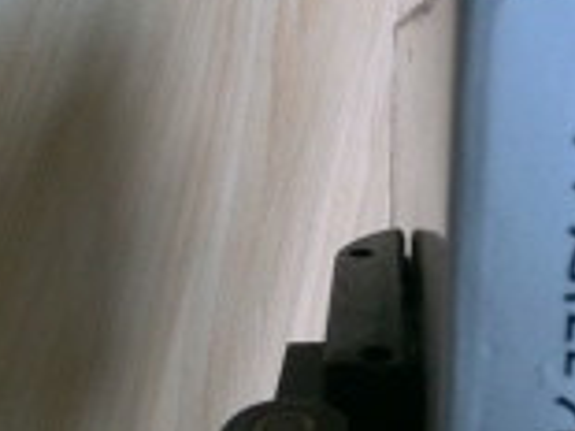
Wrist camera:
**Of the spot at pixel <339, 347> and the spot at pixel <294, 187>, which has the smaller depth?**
the spot at pixel <339, 347>

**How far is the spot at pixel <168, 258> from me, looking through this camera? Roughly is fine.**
234 mm

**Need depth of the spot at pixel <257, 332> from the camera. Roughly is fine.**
294 mm

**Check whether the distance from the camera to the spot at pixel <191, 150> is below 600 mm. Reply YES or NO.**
YES

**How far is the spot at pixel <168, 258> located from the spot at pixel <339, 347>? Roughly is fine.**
158 mm

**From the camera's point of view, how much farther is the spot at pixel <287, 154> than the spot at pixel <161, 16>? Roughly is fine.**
83 mm

